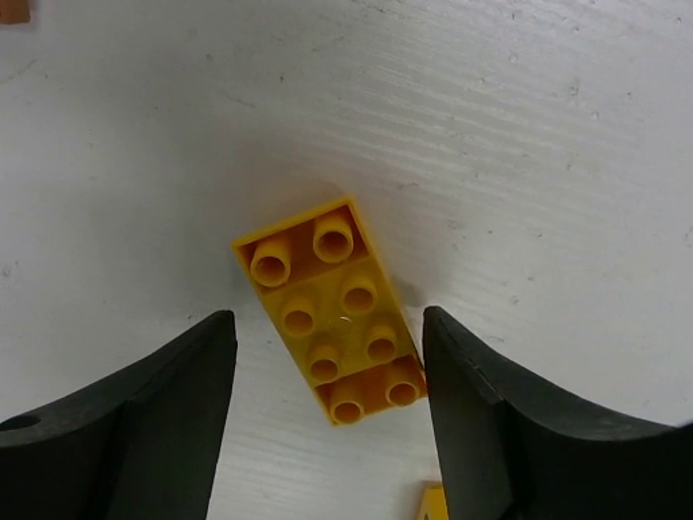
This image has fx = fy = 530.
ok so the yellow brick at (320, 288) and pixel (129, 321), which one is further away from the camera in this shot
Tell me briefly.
Pixel (129, 321), by depth.
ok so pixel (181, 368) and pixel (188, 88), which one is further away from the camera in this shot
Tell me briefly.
Pixel (188, 88), by depth.
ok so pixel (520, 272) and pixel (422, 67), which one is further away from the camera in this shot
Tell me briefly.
Pixel (520, 272), by depth.
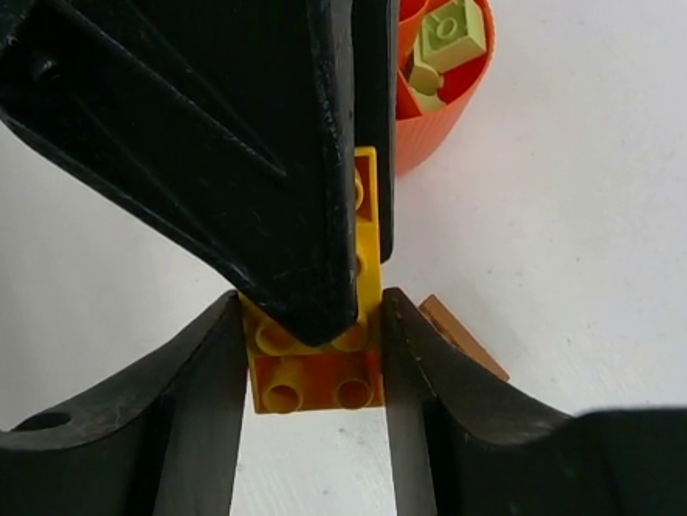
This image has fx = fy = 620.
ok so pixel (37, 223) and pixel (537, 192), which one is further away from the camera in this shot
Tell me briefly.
Pixel (537, 192), by depth.
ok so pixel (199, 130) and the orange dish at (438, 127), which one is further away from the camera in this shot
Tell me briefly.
The orange dish at (438, 127), by depth.
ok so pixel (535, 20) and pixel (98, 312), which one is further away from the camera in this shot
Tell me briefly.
Pixel (535, 20), by depth.
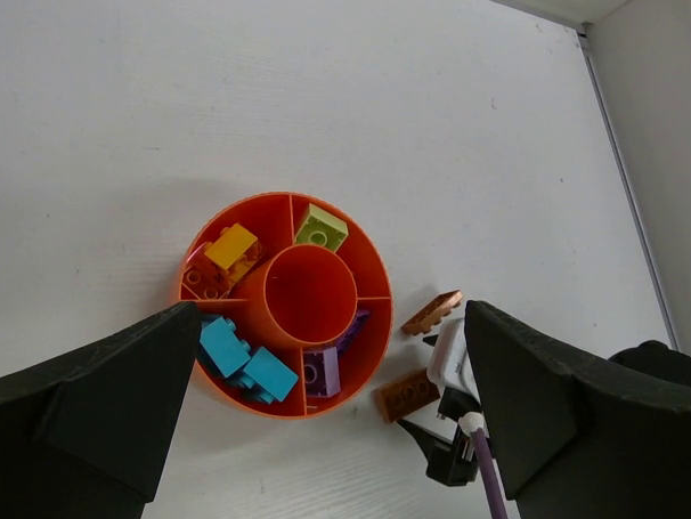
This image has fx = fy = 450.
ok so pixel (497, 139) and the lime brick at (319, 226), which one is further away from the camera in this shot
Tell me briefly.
Pixel (497, 139), by depth.
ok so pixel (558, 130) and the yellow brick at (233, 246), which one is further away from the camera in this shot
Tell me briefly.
Pixel (558, 130), by depth.
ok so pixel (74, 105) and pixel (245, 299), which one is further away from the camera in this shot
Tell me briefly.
Pixel (74, 105), by depth.
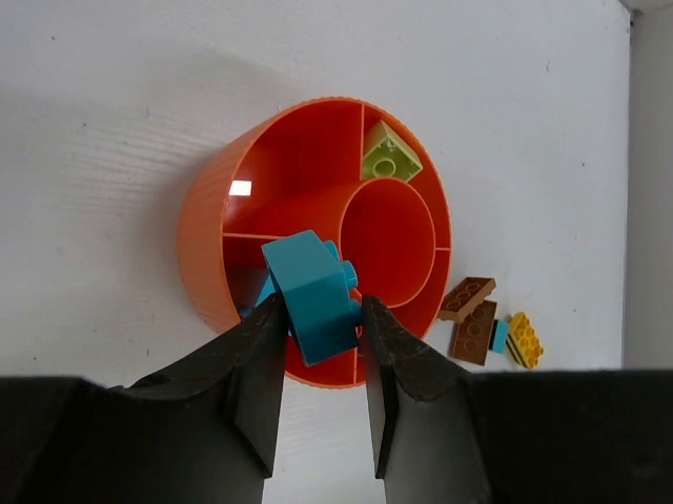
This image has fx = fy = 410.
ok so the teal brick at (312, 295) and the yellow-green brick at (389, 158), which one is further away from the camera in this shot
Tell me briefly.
The yellow-green brick, by depth.
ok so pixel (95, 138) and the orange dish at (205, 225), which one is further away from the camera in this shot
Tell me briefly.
Pixel (95, 138), by depth.
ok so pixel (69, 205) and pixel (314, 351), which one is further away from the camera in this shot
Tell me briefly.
Pixel (69, 205), by depth.
